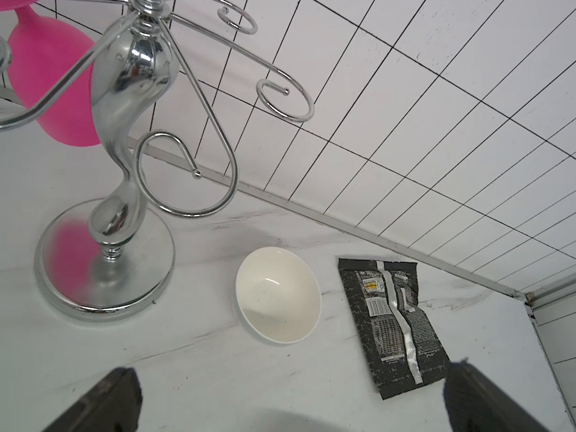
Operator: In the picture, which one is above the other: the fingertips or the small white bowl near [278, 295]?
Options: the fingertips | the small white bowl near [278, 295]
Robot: the small white bowl near [278, 295]
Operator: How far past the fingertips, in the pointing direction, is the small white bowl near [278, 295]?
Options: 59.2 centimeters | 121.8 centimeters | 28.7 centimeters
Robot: 28.7 centimeters
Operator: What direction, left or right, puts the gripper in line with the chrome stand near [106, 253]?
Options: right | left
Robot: left
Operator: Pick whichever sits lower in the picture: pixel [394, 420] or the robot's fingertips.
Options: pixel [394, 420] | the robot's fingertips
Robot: pixel [394, 420]
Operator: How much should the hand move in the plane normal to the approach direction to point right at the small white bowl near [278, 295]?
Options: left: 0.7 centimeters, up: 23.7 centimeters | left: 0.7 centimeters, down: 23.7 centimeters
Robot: left: 0.7 centimeters, down: 23.7 centimeters
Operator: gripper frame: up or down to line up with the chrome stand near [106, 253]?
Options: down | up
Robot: down
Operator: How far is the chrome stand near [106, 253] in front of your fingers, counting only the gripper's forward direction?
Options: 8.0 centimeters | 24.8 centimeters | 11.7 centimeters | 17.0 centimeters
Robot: 24.8 centimeters
